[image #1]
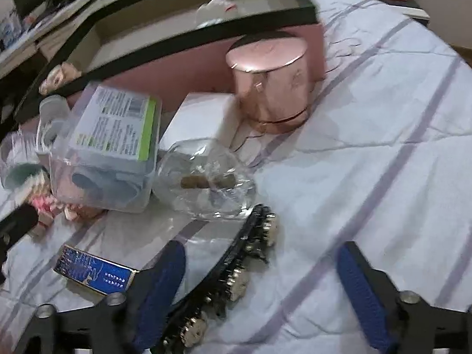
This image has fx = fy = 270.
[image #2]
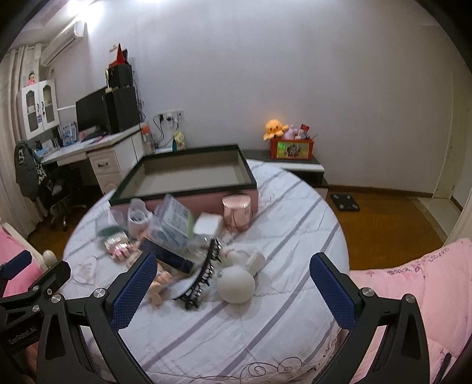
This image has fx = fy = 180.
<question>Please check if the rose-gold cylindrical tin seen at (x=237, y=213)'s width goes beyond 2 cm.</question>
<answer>Yes.</answer>
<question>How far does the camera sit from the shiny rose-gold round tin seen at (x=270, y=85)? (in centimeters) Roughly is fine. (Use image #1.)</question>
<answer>Its depth is about 14 cm.</answer>
